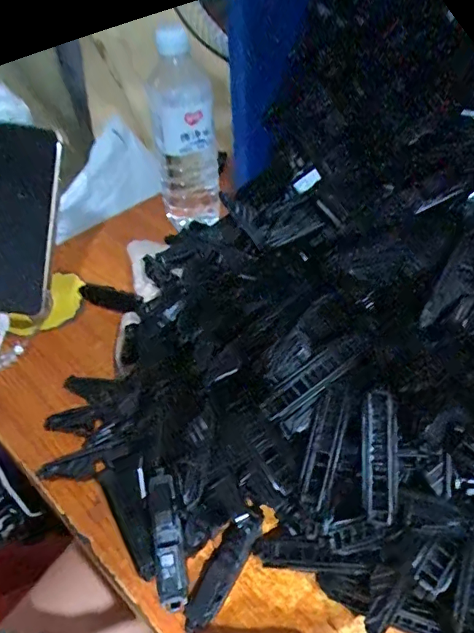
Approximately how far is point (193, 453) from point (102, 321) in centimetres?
19.1

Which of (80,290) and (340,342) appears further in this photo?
(80,290)

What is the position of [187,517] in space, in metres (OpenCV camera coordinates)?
(-0.032, 0.128, 0.309)

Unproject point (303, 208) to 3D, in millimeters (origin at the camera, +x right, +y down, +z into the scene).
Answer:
(52, -85, 379)

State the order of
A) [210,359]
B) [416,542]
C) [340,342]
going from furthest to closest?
1. [210,359]
2. [340,342]
3. [416,542]

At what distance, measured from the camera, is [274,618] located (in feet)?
0.962

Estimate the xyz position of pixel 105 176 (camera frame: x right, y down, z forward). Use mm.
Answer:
(-218, -234, 806)

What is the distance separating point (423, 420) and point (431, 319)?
60 mm

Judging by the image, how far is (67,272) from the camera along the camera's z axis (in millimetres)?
543

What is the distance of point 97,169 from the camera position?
78.4 cm

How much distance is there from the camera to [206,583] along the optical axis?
0.297 metres

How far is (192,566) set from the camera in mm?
315

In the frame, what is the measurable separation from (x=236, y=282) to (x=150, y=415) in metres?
0.120

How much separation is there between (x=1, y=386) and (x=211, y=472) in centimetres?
21.9

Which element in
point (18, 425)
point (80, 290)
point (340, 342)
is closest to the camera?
point (340, 342)

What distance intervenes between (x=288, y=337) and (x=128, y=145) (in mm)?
701

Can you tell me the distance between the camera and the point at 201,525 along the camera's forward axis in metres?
0.313

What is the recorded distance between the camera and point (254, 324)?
348 mm

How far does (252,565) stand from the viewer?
1.018 feet

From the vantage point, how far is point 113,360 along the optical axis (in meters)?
0.428

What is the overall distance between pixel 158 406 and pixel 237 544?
11.3 cm

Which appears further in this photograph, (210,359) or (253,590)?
(210,359)

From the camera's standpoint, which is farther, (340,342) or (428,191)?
(428,191)
